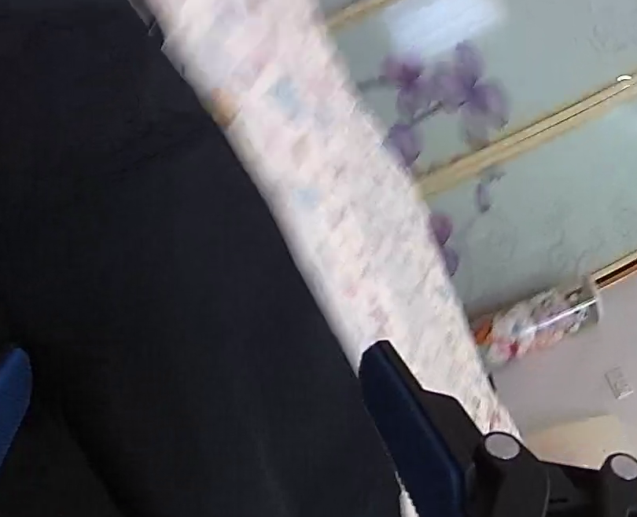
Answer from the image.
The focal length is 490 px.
- the black pants at (72, 214) range from camera: 5.3 in
- the spot at pixel (517, 276) range from camera: 93.4 in
- the spot at pixel (9, 498) range from camera: 3.7 in
- the spot at pixel (471, 32) range from camera: 75.8 in
- the spot at pixel (53, 220) range from camera: 5.1 in
